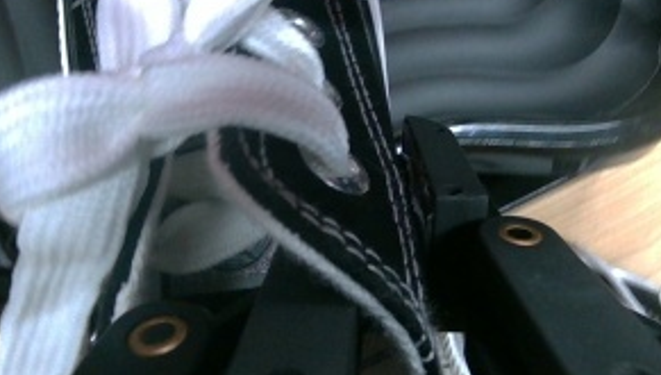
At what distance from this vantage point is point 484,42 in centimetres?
21.9

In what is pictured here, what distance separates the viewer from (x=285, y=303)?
6.6cm

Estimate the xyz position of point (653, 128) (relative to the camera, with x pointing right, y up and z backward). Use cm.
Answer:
(12.5, 2.3, -18.3)

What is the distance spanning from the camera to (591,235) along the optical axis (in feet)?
0.88

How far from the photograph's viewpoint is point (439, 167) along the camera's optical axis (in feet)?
0.29

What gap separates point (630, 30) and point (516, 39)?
0.159 ft

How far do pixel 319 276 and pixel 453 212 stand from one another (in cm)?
2.6

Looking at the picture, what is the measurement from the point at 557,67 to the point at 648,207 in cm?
11.8

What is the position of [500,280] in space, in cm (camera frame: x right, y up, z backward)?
(2.4, -1.3, -6.8)

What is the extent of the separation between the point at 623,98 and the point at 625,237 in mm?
105

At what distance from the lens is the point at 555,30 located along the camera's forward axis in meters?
0.22

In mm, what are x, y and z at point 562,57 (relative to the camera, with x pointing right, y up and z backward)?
(104, 58, -214)

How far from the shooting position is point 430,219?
83 mm

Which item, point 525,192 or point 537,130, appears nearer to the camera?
point 537,130

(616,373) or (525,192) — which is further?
(525,192)

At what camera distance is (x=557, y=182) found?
27.7cm

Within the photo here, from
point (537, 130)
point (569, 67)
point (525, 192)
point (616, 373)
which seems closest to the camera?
point (616, 373)

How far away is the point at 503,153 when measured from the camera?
0.597 feet

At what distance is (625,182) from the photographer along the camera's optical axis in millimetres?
277

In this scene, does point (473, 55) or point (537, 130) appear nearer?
point (537, 130)

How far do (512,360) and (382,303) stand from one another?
0.061ft

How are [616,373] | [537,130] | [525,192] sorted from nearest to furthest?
[616,373] < [537,130] < [525,192]

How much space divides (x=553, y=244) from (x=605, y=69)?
0.554ft
